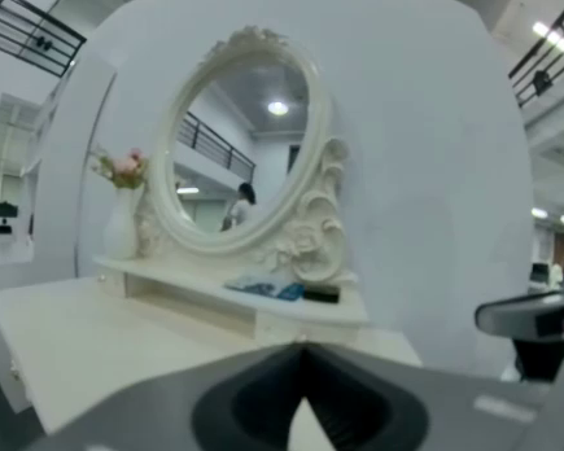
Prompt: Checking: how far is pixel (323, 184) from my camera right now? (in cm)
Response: 40.2 centimeters

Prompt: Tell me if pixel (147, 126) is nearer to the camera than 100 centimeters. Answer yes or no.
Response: yes

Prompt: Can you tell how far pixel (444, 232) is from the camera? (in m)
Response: 0.373 meters

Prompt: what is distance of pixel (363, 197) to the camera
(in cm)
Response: 43.5 centimeters

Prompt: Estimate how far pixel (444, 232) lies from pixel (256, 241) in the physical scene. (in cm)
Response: 44.1 centimeters

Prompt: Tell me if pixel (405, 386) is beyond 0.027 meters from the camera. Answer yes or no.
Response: yes

